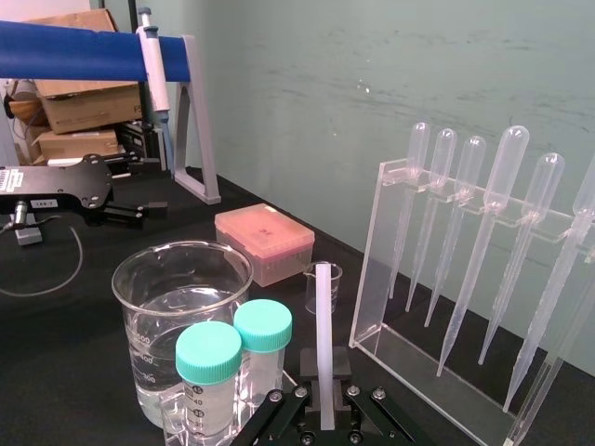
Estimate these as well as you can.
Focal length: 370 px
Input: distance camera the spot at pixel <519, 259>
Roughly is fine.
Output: 23 centimetres
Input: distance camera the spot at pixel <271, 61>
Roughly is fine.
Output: 100 centimetres
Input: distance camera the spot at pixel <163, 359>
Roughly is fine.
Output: 23 centimetres
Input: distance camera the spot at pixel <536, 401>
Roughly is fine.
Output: 22 centimetres
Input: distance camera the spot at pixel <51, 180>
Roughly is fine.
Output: 35 centimetres
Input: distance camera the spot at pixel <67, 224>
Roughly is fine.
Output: 55 centimetres
